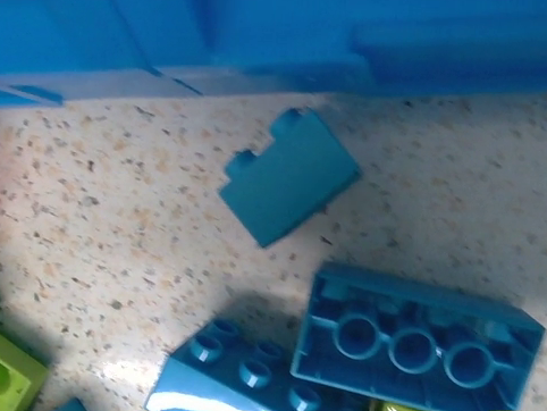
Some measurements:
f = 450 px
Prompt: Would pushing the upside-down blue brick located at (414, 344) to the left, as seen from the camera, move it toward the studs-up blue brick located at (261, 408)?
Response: Yes

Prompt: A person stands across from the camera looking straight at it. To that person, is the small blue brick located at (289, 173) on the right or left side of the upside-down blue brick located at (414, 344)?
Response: Right

